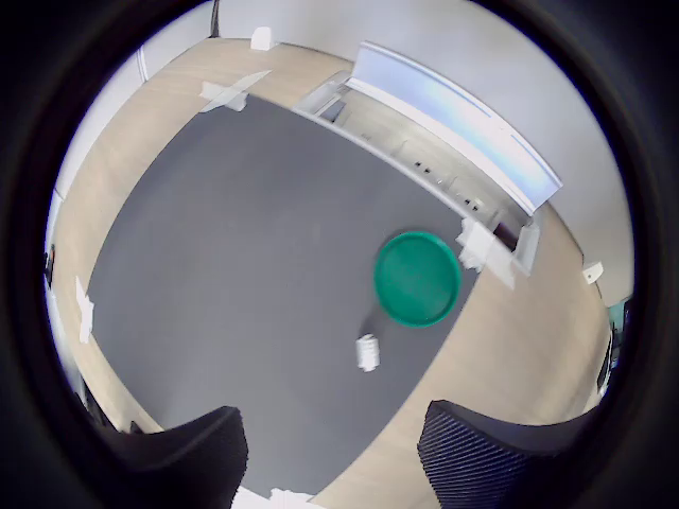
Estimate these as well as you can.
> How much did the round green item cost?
Can't tell from the photo.
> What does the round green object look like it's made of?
It looks like it's made of plastic.
> Estimate the camera's range to the point at (554, 330). Measure in m.
0.282m.
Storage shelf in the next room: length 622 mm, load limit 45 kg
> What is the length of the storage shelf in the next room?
The storage shelf in the next room is 622 mm long.
> Compute the depth of the terminal at (368, 353) in camera coordinates. Measure in m.
The camera is 0.234m from the terminal at (368, 353).
> Depth-wise, the point at (402, 87) or the point at (302, 298): which comes first?
It looks like the point at (302, 298) is nearer.
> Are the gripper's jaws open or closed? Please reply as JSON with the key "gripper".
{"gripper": "open"}
